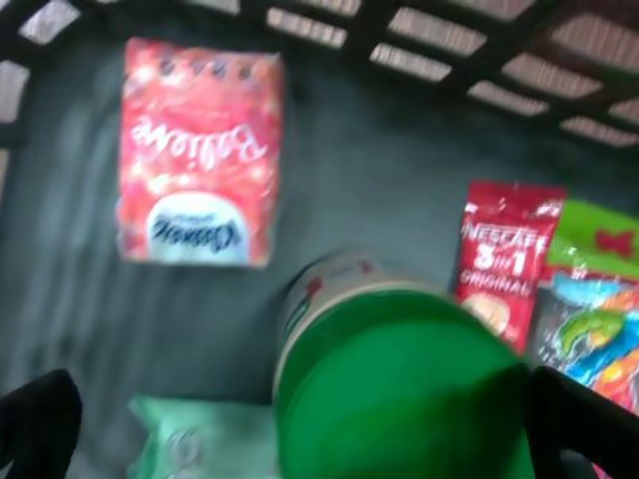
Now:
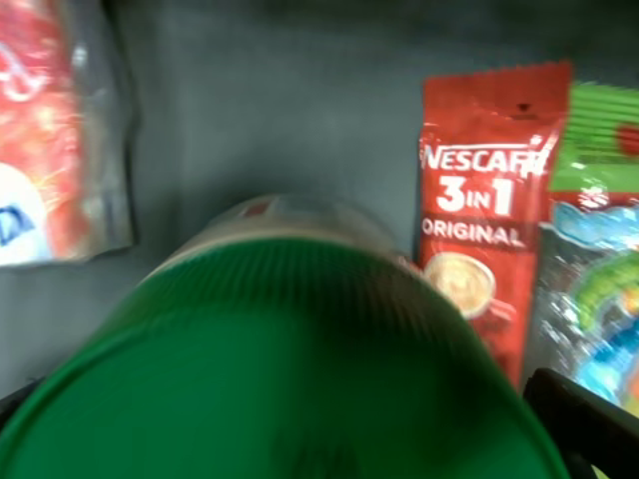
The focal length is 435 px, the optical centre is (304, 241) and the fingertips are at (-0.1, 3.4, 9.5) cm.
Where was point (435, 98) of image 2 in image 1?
[477, 193]
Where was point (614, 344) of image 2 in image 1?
[580, 366]
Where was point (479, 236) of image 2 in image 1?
[501, 286]
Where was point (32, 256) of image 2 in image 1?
[232, 261]
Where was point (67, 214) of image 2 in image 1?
[260, 237]
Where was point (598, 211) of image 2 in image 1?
[579, 281]
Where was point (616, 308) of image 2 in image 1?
[584, 344]
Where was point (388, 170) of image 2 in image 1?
[433, 234]
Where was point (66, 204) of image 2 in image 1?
[261, 231]
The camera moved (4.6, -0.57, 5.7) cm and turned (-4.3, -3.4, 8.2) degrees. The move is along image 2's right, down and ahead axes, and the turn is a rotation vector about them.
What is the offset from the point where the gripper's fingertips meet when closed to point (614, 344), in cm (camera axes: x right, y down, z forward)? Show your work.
In image 1: (580, 366)
Lens distortion: small
With the camera's turn undone = (580, 366) rotated by (4.3, 3.4, -8.2) degrees = (626, 293)
Shift in y = 293 - 344 = -51 px
Pixels from centre = 293 - 241 = 52 px
Depth = (focal length × move down - pixels from centre × move ahead) / shift = (435 × (-0.57) - 52 × 5.7) / (-51) = (-247.95 - 296.4) / (-51) = -544.35 / (-51) = 10.7 cm
Right of the camera = (x - centre x) × depth / focal length = (614 - 304) × 10.7 / 435 = 7.6 cm
Down from the camera = (y - centre y) × depth / focal length = (344 - 241) × 10.7 / 435 = 2.5 cm
Offset = (right, down, depth) - fingertips = (7.6, 2.5, 10.7) - (-0.1, 3.4, 9.5) = (7.7, -0.9, 1.2) cm
If I closed now, would that point be between the fingertips? no
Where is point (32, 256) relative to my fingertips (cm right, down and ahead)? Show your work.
In image 1: (232, 261)
Lens distortion: small
With the camera's turn undone = (232, 261) rotated by (4.3, 3.4, -8.2) degrees = (260, 237)
Shift in x = 260 - 32 = 228 px
Pixels from centre = 260 - 304 = -44 px
Depth = (focal length × move right - pixels from centre × move ahead) / shift = (435 × 4.6 - (-44) × 5.7) / 228 = (2001 - (-250.8)) / 228 = 2251.8 / 228 = 9.9 cm
Right of the camera = (x - centre x) × depth / focal length = (32 - 304) × 9.9 / 435 = -6.2 cm
Down from the camera = (y - centre y) × depth / focal length = (256 - 241) × 9.9 / 435 = 0.3 cm
Offset = (right, down, depth) - fingertips = (-6.2, 0.3, 9.9) - (-0.1, 3.4, 9.5) = (-6.1, -3.1, 0.4) cm
If I closed now, would that point be between the fingertips? no
